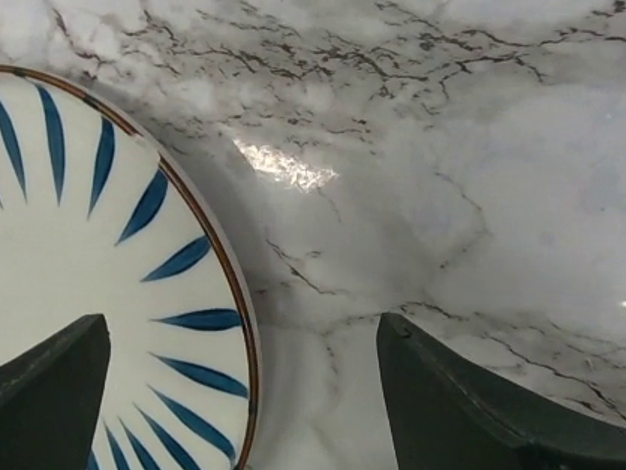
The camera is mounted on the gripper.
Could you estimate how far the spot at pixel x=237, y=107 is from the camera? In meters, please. 0.188 meters
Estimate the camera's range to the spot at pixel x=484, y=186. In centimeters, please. 16.7 centimeters
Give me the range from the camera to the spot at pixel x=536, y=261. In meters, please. 0.167 meters
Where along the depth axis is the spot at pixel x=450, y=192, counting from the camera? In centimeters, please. 17.0 centimeters
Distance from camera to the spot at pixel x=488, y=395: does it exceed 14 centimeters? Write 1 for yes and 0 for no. 0
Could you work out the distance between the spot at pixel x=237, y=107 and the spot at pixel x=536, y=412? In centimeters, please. 13.5 centimeters
